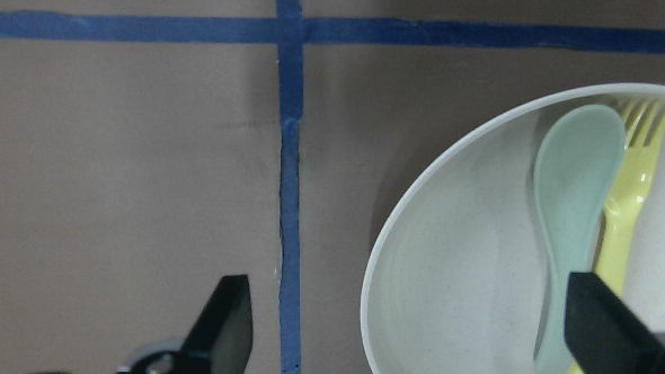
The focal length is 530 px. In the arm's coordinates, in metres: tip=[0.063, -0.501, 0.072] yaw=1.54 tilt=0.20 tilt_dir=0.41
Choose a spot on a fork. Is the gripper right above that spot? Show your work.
Fork: at (645, 117)
Going straight down, the gripper lands at: (383, 177)
Error right in the image: about 0.106 m
Error up in the image: about 0.027 m
Image right, in the arm's axes = (cos(yaw), sin(yaw)) = (cos(1.54), sin(1.54)) = (0.031, 1.000)
Image up, in the arm's axes = (-sin(yaw), cos(yaw)) = (-1.000, 0.031)
Move = error right * image right + error up * image up = 0.106 * (0.031, 1.000) + 0.027 * (-1.000, 0.031) = (-0.024, 0.107) m
Target = tip + move = (0.063, -0.501) + (-0.024, 0.107) = (0.039, -0.394) m
Length of the move = sqrt((-0.024)^2 + 0.107^2) = 0.110 m
Lined up (within 0.02 m)? 0.110 >= 0.02, so no
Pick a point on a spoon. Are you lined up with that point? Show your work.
Spoon: at (579, 154)
Going straight down, the gripper lands at: (383, 177)
Error right in the image: about 0.079 m
Error up in the image: about 0.014 m
Image right, in the arm's axes = (cos(yaw), sin(yaw)) = (cos(1.54), sin(1.54)) = (0.031, 1.000)
Image up, in the arm's axes = (-sin(yaw), cos(yaw)) = (-1.000, 0.031)
Move = error right * image right + error up * image up = 0.079 * (0.031, 1.000) + 0.014 * (-1.000, 0.031) = (-0.012, 0.079) m
Target = tip + move = (0.063, -0.501) + (-0.012, 0.079) = (0.051, -0.422) m
Length of the move = sqrt((-0.012)^2 + 0.079^2) = 0.080 m
Lined up (within 0.02 m)? 0.080 >= 0.02, so no
